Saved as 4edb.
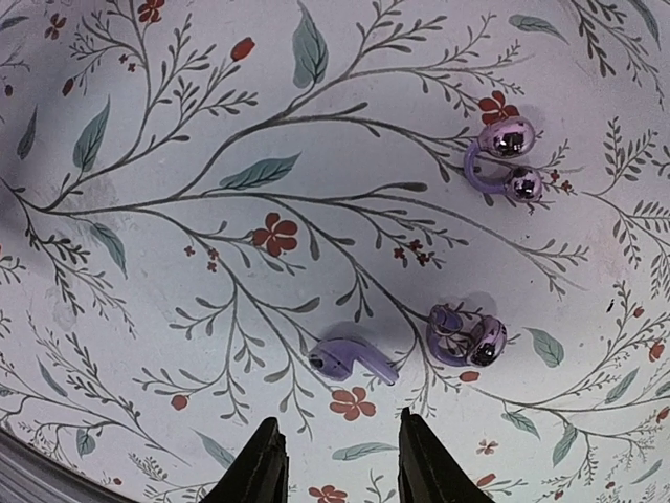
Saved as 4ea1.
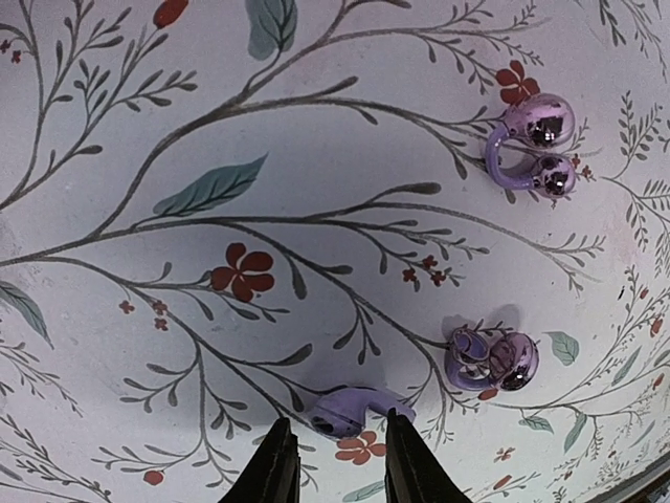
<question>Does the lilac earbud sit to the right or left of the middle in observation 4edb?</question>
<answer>right</answer>
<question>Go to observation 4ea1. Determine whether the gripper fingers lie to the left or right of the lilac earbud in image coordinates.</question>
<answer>left</answer>
